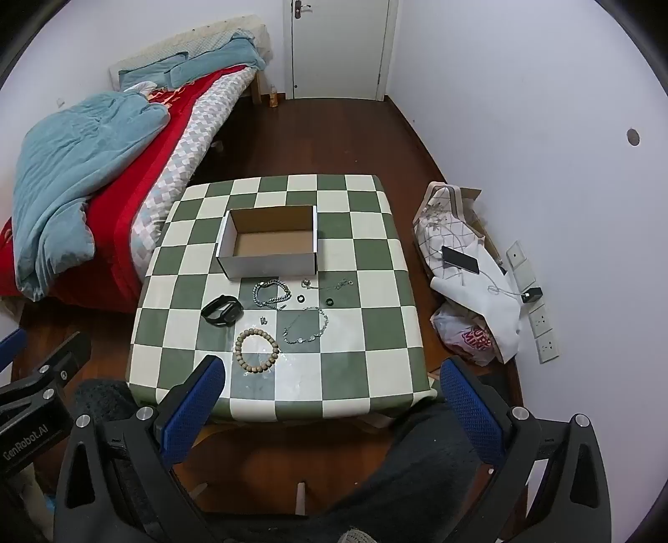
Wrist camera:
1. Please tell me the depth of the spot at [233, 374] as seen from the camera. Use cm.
about 38.1 cm
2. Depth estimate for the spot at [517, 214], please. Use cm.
about 72.7 cm
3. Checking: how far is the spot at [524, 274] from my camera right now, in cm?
about 71.7 cm
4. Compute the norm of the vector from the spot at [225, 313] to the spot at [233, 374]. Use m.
about 0.101 m
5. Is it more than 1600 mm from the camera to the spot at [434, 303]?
no
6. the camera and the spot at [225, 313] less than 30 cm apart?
no
